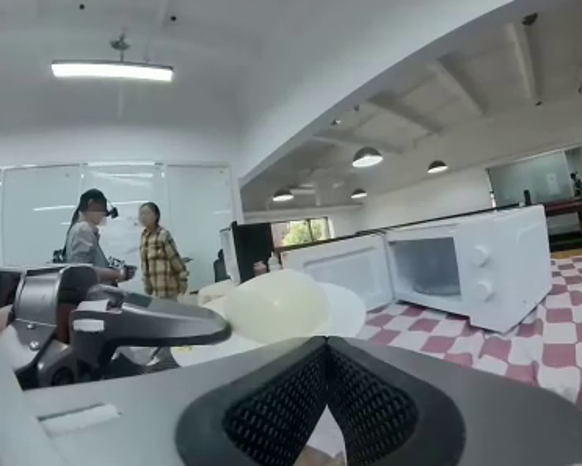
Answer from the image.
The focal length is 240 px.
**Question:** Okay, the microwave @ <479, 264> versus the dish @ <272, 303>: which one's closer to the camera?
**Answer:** the dish

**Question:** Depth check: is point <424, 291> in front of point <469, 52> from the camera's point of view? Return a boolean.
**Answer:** true

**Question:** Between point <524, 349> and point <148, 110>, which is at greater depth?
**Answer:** point <148, 110>

